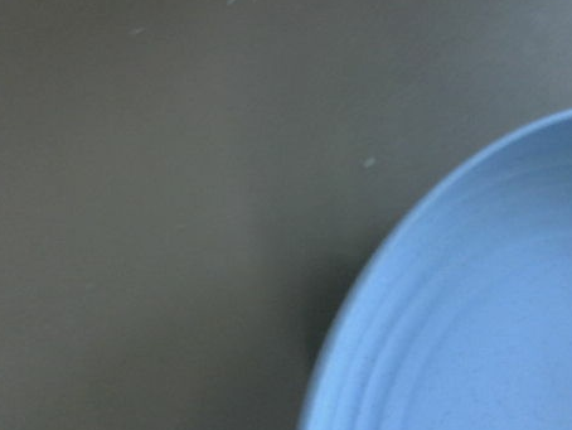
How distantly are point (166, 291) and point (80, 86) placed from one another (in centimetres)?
6.5

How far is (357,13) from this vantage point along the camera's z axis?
179mm

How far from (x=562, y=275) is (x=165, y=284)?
0.121 m

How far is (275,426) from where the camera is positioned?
175mm

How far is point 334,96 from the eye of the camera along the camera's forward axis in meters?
0.178

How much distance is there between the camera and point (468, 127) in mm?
184

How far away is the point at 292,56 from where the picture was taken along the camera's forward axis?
0.577ft

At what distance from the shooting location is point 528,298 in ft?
0.603

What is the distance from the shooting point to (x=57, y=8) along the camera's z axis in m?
0.165

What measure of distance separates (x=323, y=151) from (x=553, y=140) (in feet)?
0.219

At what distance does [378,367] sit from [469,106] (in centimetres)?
8.4

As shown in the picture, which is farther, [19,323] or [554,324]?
[554,324]

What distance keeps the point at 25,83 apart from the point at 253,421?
11.9 centimetres

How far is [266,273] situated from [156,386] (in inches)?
1.81

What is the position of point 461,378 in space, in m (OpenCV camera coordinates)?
(0.052, 0.049, 0.178)

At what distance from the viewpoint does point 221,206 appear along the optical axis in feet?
0.566

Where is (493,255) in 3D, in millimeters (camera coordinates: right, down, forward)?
(62, 12, 180)

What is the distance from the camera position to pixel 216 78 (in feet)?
0.565

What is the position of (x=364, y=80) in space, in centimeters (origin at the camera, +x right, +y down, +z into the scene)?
(2.4, -4.1, 17.9)
